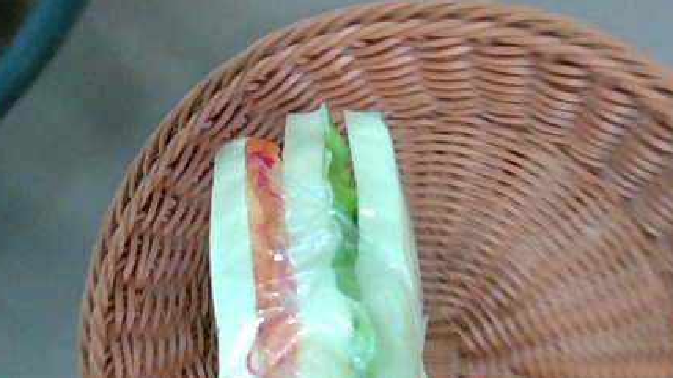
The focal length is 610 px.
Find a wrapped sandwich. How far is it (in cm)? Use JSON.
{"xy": [308, 374], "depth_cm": 11.2}
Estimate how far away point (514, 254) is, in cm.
26.1
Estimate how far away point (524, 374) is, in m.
0.26
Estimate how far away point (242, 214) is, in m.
0.13
